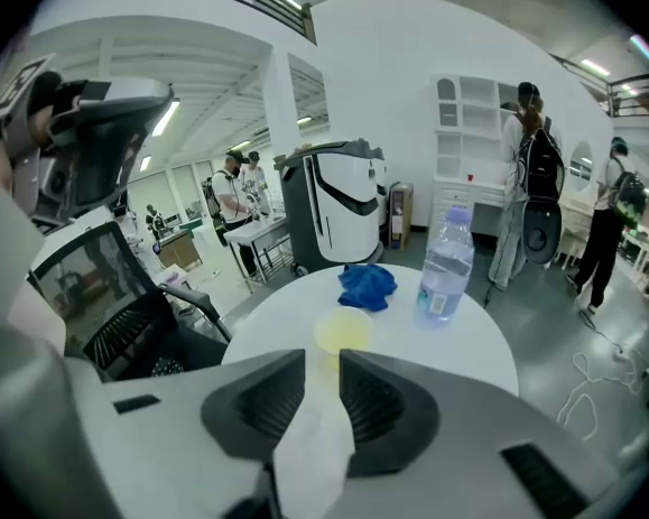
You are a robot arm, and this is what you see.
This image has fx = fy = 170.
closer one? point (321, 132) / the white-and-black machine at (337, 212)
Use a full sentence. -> Looking at point (321, 132) and the white-and-black machine at (337, 212), what sits nearer the lens is the white-and-black machine at (337, 212).
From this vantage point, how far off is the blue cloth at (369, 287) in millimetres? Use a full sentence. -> The blue cloth at (369, 287) has a depth from the camera of 301 mm.
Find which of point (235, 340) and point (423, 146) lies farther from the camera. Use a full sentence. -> Comparing point (423, 146) and point (235, 340), the more distant object is point (423, 146).
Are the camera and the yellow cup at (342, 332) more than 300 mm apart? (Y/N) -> N
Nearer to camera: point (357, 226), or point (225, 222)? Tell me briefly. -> Depth-wise, of point (357, 226) and point (225, 222), the nearer is point (357, 226).
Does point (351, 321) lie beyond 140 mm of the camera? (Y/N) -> Y
